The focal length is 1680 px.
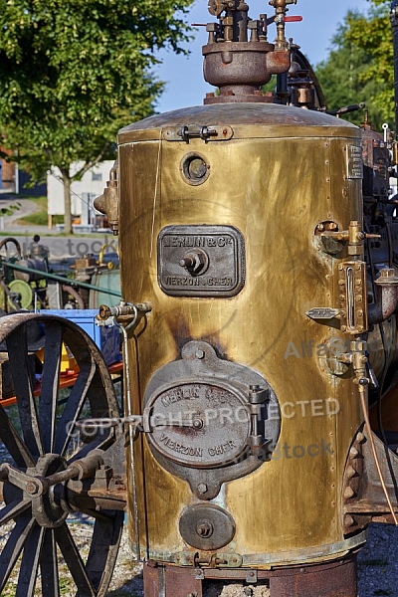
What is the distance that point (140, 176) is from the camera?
22.3 feet

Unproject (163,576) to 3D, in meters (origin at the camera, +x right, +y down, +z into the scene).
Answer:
(-0.15, 1.15, 6.93)

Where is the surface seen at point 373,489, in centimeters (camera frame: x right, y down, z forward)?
(74, 81, 710)

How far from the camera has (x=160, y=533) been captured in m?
6.92

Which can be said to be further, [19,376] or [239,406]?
[19,376]

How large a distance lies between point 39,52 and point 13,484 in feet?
58.6

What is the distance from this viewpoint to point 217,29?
23.9ft

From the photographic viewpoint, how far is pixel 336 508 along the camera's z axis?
6857mm

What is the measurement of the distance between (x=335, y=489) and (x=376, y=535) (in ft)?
12.0

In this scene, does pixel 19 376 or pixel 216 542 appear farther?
pixel 19 376

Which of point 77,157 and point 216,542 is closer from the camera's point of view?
point 216,542

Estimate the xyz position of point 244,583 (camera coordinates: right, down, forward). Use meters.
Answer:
(0.19, 1.18, 6.93)

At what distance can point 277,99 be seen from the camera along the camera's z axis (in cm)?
834

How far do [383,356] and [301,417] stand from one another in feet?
6.61

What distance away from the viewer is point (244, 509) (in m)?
6.65

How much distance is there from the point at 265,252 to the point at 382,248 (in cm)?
278

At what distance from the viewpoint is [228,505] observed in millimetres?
6678

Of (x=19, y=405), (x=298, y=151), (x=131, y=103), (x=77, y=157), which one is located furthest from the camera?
(x=77, y=157)

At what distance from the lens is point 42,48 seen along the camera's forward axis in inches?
947

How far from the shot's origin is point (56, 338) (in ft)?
26.7

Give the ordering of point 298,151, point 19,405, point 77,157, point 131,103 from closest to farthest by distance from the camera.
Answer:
point 298,151 < point 19,405 < point 131,103 < point 77,157

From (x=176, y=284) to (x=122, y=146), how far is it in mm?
683

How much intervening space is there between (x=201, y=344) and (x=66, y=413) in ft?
6.01
